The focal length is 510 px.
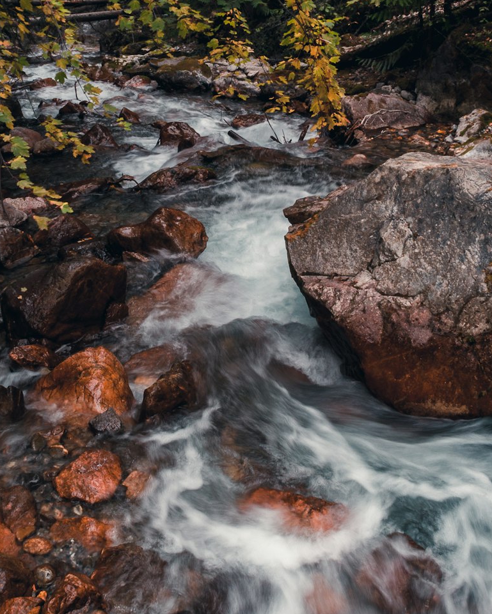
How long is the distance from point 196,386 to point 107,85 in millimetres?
12498

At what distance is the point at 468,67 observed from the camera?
31.5 feet

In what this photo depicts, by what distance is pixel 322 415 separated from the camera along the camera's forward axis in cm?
479

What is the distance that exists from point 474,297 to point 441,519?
5.60ft

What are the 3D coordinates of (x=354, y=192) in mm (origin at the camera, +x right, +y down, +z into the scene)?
(1076, -1142, 4991)

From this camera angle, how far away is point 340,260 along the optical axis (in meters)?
4.78

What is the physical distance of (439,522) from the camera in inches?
151

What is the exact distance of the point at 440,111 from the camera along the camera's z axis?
32.7 feet

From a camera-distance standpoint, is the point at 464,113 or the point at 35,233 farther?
the point at 464,113

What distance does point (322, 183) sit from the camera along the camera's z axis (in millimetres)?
8324

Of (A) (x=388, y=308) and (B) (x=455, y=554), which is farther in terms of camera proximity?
(A) (x=388, y=308)

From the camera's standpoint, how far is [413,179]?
15.6 feet

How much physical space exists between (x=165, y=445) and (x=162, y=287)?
2315mm

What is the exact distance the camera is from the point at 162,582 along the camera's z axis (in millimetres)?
3380

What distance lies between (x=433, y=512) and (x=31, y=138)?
965 centimetres

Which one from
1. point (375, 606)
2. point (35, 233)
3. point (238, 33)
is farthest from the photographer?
point (238, 33)

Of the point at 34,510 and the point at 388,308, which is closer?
the point at 34,510

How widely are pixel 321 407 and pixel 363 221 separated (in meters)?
1.80

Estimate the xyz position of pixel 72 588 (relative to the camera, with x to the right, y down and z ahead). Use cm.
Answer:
(-102, 164, 308)

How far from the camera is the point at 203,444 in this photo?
440 centimetres

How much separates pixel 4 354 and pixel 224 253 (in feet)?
10.2

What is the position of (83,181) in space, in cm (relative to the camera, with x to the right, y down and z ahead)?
(-278, -216, 840)

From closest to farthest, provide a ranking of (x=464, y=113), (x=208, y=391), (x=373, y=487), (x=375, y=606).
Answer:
(x=375, y=606) < (x=373, y=487) < (x=208, y=391) < (x=464, y=113)
